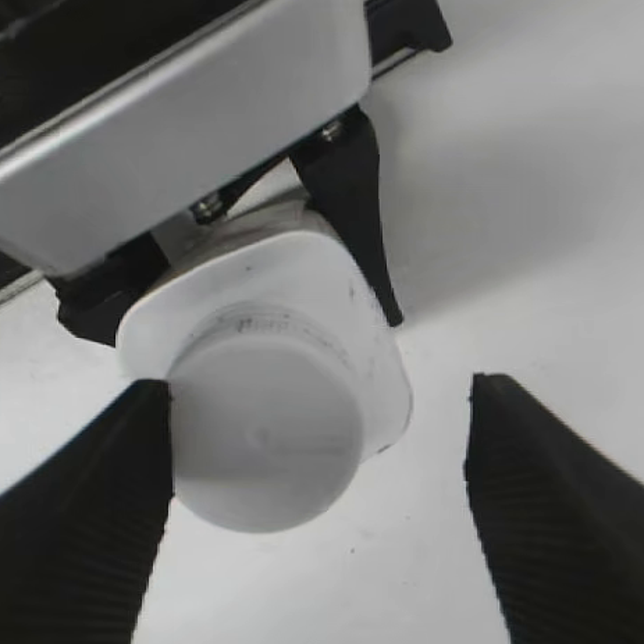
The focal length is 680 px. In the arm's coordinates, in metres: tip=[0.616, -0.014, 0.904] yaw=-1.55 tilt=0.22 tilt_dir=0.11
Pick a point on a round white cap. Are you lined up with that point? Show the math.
Round white cap: at (264, 429)
Where the gripper would land: (323, 426)
Offset right in the picture: about -0.011 m
Offset up in the picture: about -0.001 m
Picture right, in the arm's axes = (cos(yaw), sin(yaw)) = (cos(-1.55), sin(-1.55)) = (0.021, -1.000)
Picture up, in the arm's axes = (-sin(yaw), cos(yaw)) = (1.000, 0.021)
Move = offset right * picture right + offset up * picture up = -0.011 * (0.021, -1.000) + (-0.001) * (1.000, 0.021) = (-0.001, 0.011) m
Target = tip + move = (0.616, -0.014) + (-0.001, 0.011) = (0.615, -0.003) m
Distance to move = sqrt((-0.001)^2 + 0.011^2) = 0.011 m
Lined up (within 0.02 m)? 0.011 < 0.02, so yes
